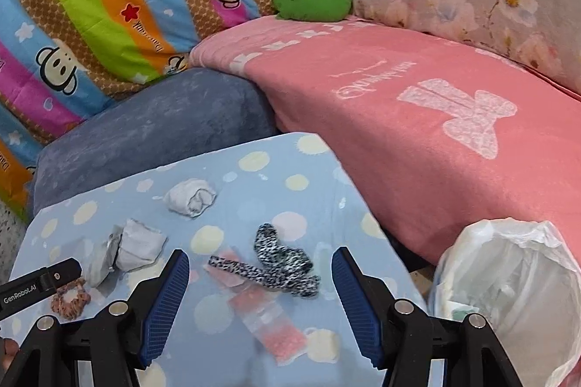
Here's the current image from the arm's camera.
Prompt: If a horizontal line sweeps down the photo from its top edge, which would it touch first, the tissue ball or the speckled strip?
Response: the tissue ball

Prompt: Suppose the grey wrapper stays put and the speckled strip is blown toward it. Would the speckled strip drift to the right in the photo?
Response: no

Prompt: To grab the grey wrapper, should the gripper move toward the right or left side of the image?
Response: left

